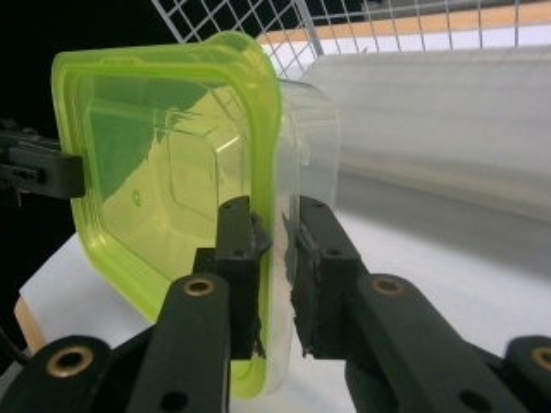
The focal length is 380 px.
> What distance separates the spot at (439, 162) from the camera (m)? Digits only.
0.288
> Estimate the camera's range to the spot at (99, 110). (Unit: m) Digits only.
0.185
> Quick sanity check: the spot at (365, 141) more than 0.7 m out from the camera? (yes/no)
no
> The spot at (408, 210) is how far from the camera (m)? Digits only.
0.290
